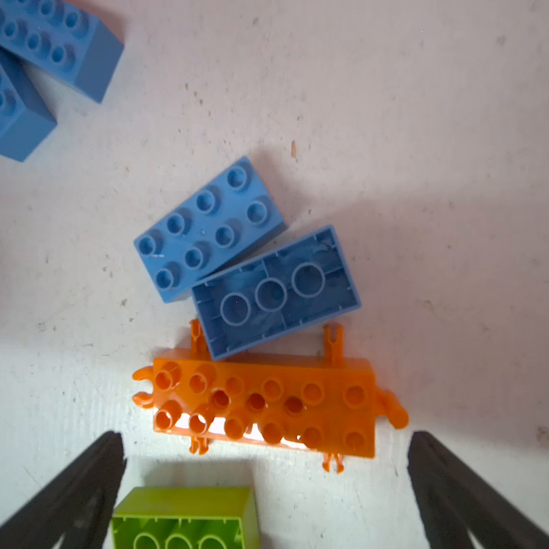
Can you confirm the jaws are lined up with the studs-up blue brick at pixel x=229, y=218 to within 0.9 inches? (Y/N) N
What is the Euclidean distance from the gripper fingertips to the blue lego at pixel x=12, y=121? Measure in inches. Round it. 7
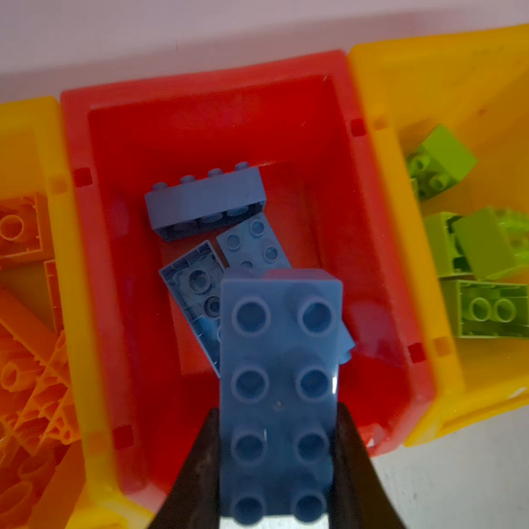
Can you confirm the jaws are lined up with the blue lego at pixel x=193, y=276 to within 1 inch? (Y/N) N
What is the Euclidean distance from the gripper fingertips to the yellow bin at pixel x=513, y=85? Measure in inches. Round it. 8
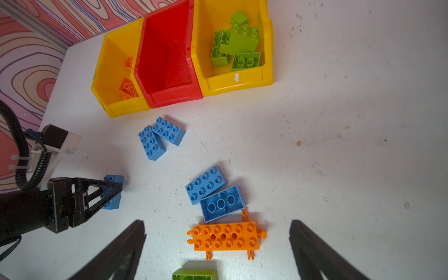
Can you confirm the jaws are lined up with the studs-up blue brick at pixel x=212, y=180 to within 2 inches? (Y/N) N
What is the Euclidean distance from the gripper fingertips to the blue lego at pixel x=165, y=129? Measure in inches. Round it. 10
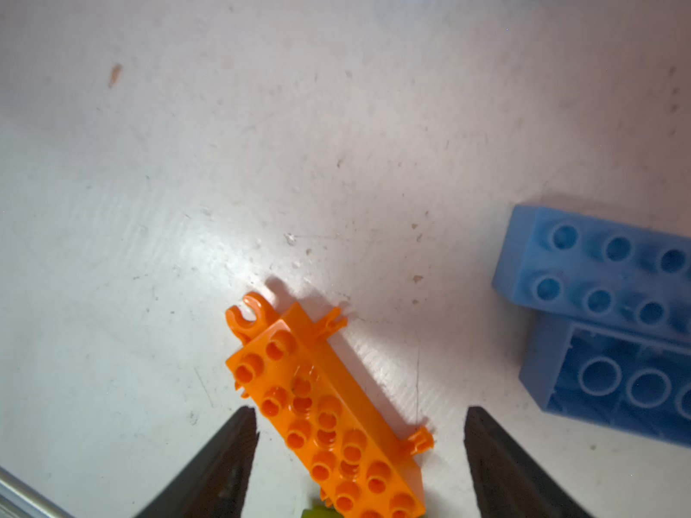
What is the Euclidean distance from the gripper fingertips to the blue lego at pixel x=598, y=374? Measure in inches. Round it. 3
